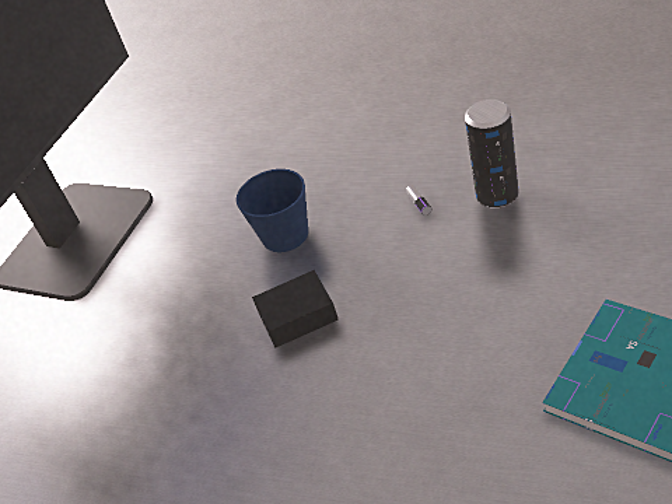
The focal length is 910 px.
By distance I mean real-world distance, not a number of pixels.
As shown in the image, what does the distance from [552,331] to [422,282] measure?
0.553ft

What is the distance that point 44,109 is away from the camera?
47.21 inches

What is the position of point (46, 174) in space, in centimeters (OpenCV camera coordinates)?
(-39.9, -10.8, 123.2)

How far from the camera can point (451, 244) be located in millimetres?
1124

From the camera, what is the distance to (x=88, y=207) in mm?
1326

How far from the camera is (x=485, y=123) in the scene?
1.06 meters

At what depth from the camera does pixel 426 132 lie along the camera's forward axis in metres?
1.29

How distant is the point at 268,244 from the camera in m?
1.17

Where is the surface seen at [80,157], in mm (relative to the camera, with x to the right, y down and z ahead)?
(-413, -153, 1444)

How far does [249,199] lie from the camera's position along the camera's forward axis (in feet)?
3.88

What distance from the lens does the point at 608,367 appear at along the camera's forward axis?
93.1 cm

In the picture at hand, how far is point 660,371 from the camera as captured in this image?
915 millimetres

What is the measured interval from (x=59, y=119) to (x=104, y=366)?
0.36 m

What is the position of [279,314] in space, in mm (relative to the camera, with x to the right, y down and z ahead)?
(-67, 73, 1058)
